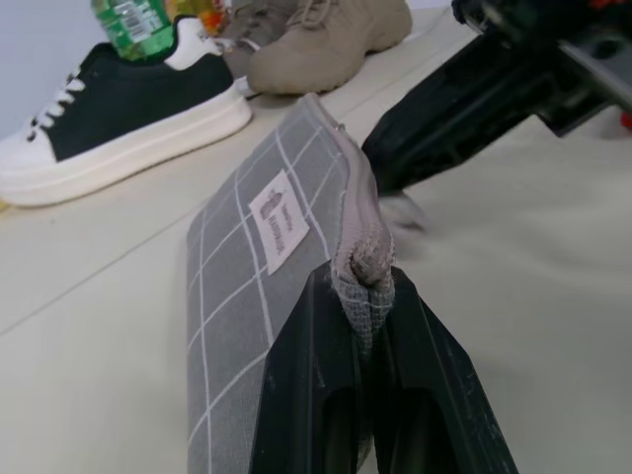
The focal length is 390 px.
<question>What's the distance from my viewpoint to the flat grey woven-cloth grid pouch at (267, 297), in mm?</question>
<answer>137 mm.</answer>
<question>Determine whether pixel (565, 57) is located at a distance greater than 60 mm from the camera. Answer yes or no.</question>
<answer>Yes.</answer>
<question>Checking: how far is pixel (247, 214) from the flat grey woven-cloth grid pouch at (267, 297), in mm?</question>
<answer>59 mm.</answer>
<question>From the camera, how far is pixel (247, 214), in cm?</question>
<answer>18.3 cm.</answer>
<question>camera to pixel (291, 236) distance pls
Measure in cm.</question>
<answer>14.3 cm.</answer>
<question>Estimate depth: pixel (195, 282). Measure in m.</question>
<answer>0.196 m.</answer>
